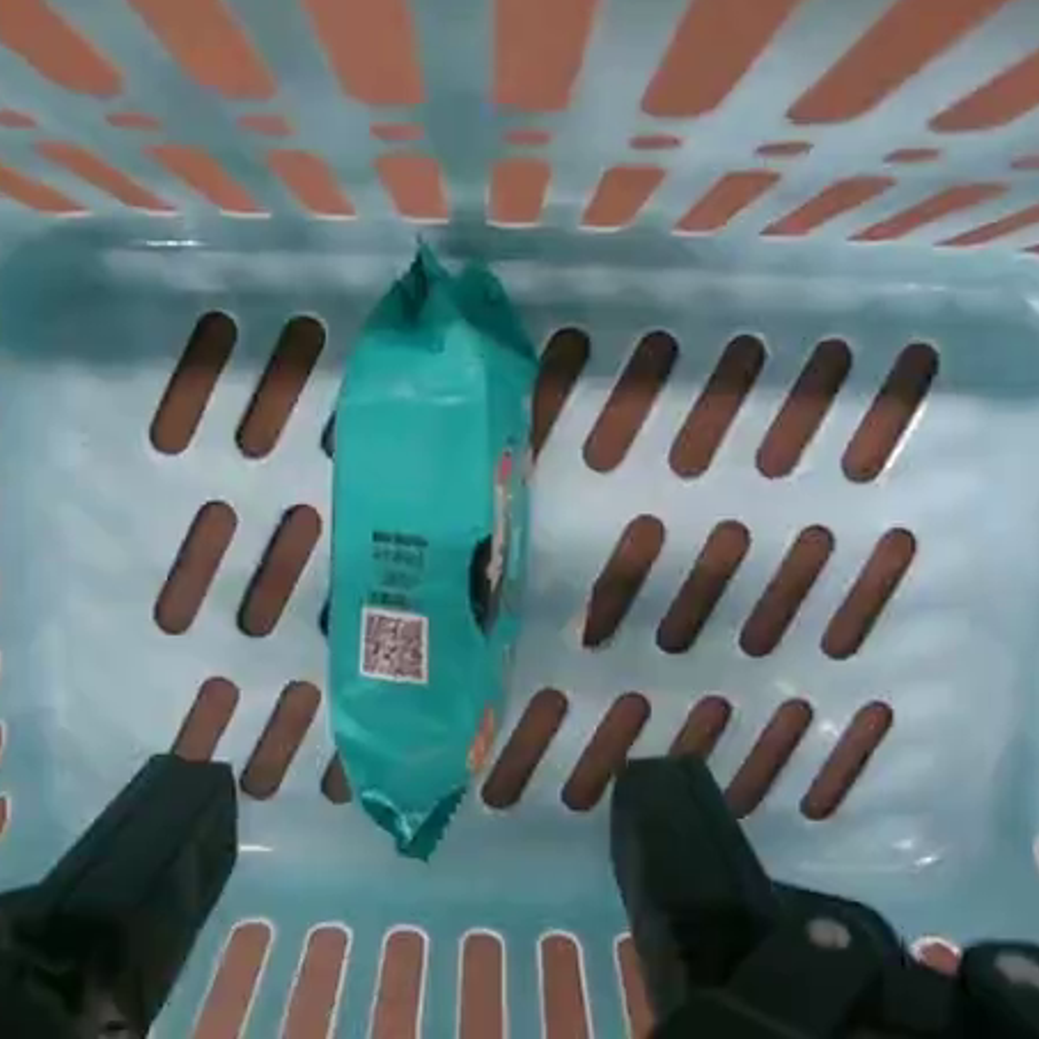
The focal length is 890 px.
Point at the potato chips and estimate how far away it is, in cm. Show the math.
Pixel: (423, 558)
Edges: (411, 856), (436, 258)
Span in pixels = √((436 − 411)² + (856 − 258)²) = 599 px
Real span ≈ 12.3 cm
Distance = focal length × real span / span in pixels = 890 × 12.3 / 599 = 18.3 cm
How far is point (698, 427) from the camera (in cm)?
22.2
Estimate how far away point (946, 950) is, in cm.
22.0
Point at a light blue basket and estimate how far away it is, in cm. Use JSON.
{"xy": [1033, 535], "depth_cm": 22.2}
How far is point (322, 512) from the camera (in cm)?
22.6
